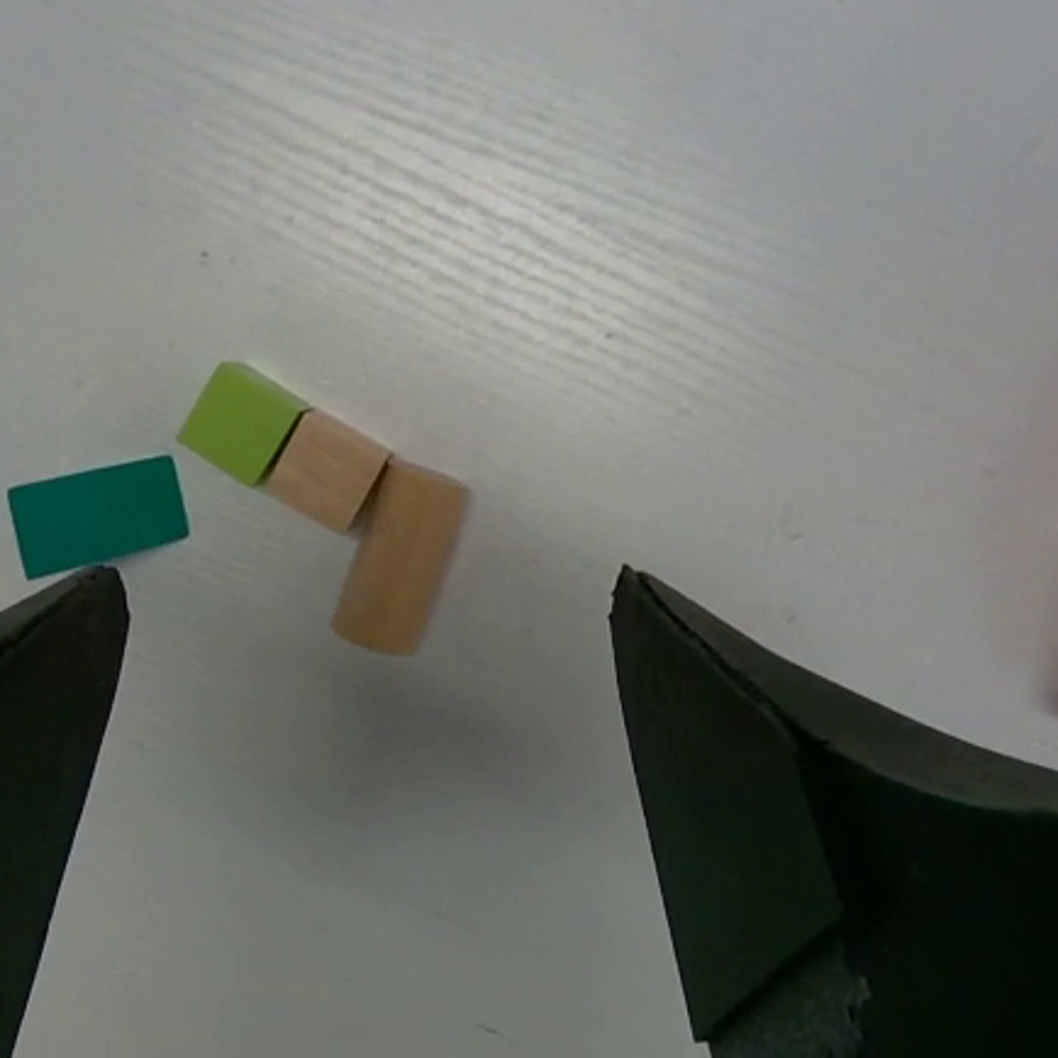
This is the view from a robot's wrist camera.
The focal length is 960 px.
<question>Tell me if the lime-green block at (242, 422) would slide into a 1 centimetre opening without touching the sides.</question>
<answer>no</answer>
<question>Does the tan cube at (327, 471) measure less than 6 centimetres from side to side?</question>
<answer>yes</answer>
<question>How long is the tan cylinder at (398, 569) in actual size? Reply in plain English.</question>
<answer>The overall length of the tan cylinder at (398, 569) works out to 5 centimetres.</answer>
